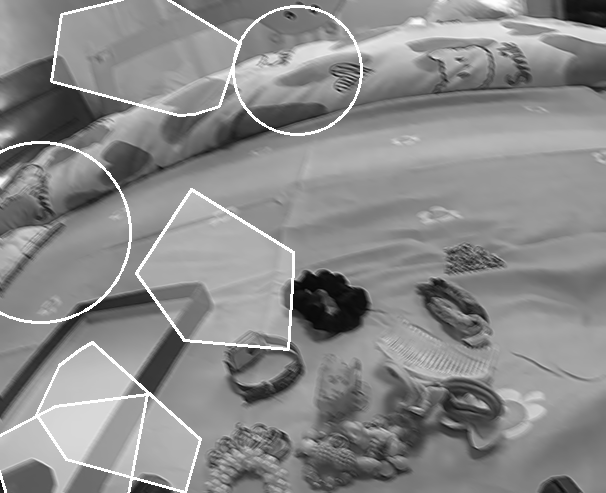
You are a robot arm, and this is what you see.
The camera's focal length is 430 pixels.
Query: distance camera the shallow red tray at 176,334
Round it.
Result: 0.39 m.
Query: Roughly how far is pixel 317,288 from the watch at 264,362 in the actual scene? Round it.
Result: 0.09 m.
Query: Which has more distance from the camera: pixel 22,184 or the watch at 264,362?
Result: Pixel 22,184.
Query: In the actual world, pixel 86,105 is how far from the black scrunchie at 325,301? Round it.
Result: 1.91 m.
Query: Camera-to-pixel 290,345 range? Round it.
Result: 0.34 m.
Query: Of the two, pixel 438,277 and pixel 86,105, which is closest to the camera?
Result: Pixel 438,277.
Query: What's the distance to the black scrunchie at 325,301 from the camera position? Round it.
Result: 0.39 m.
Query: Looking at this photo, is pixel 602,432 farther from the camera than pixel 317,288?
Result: No.
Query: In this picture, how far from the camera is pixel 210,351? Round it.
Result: 0.38 m.
